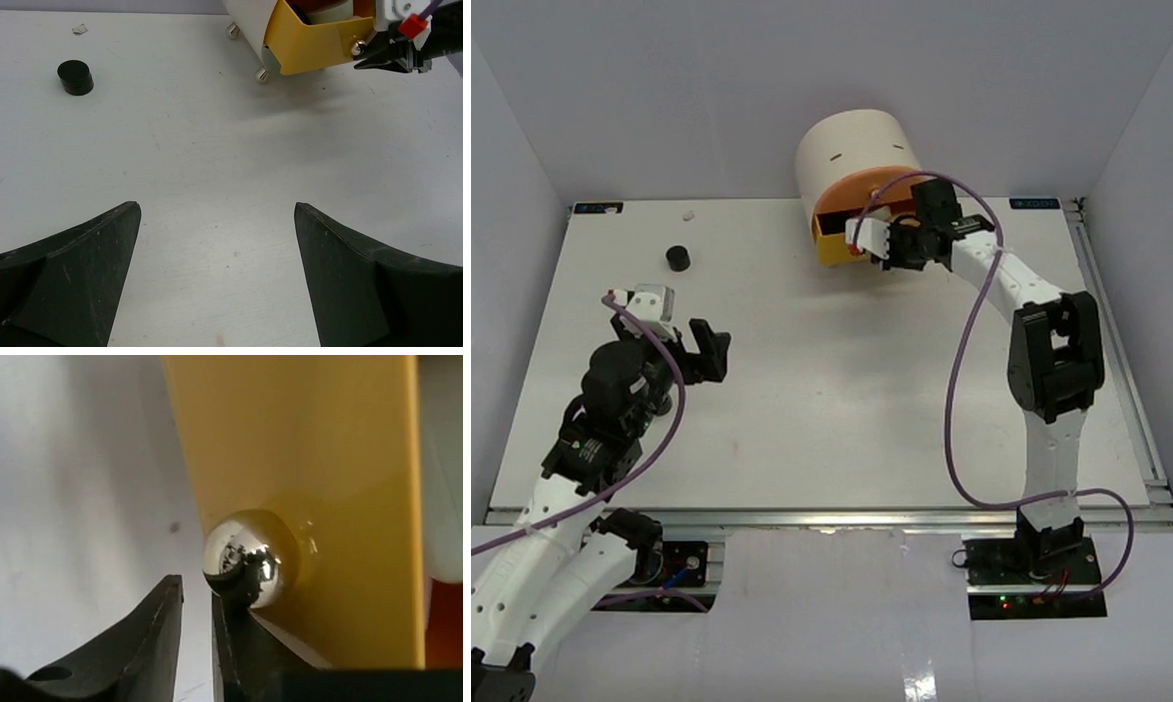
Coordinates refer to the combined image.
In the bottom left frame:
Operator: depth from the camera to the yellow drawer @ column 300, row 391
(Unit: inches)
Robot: It's about 3.9 in away.
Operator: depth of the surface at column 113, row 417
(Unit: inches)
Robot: It's about 8.8 in away.
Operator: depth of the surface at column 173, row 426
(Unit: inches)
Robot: It's about 9.5 in away.
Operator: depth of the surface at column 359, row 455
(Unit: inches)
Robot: It's about 3.6 in away.
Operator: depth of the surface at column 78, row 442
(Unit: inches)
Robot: It's about 8.5 in away.
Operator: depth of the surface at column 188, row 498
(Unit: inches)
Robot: It's about 10.1 in away.
